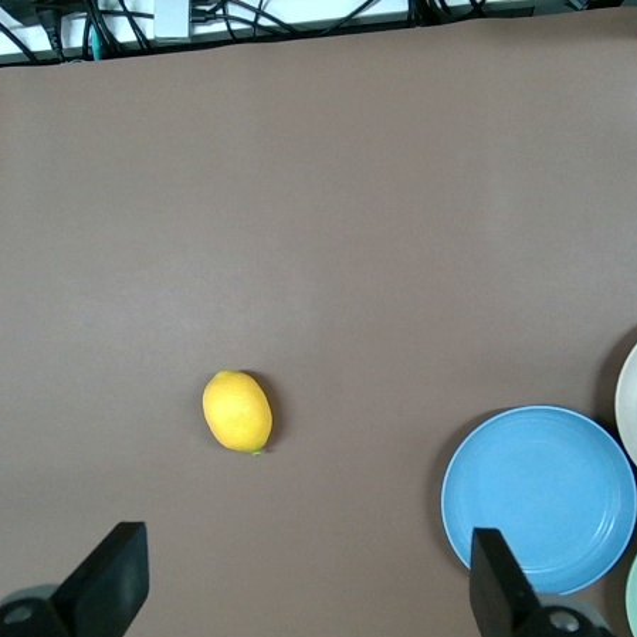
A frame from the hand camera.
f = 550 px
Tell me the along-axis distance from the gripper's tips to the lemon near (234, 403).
The lemon near (234, 403) is 37.1 cm ahead.
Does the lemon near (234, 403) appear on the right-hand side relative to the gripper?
No
